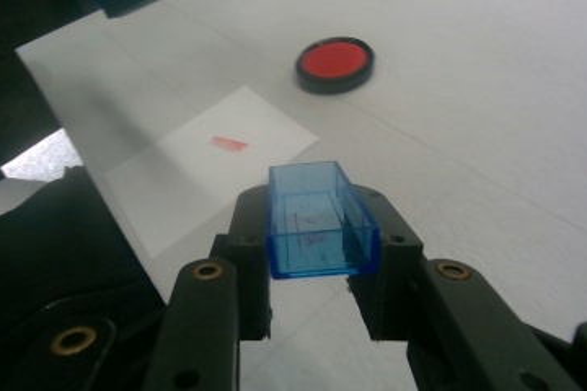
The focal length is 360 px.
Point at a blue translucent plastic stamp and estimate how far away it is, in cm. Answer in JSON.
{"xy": [323, 240], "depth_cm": 7.7}
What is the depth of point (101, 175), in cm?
29.6
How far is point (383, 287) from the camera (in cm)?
7.6
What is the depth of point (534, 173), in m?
0.217
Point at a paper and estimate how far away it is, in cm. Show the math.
Position in the image: (185, 178)
Edges: (127, 217), (277, 111)
Span in the image = √((277 − 127)² + (217 − 111)²) = 184 px
Real span ≈ 14.7 cm
Depth = focal length × real span ÷ span in the image = 360 × 14.7 ÷ 184 = 28.8 cm
